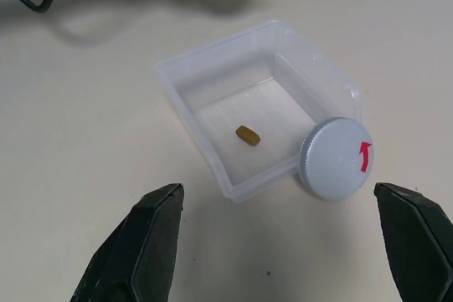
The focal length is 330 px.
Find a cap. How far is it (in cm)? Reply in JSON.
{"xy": [337, 149], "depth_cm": 19.2}
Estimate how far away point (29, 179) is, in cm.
23.9
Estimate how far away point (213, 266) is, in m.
0.198
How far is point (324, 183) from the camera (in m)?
0.196
